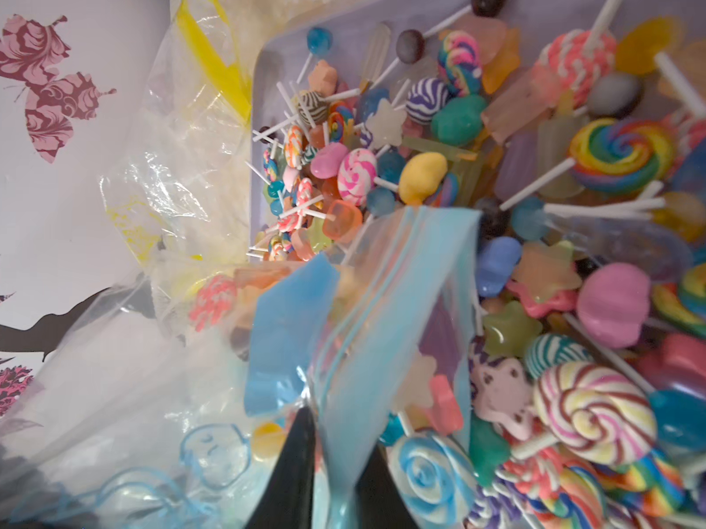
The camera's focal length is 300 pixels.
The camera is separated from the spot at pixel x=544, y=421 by 4.1 inches.
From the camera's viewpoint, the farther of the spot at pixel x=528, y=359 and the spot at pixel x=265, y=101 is the spot at pixel x=265, y=101.
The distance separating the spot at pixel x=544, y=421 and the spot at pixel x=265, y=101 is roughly 11.3 inches.
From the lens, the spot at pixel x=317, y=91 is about 8.1 inches away.
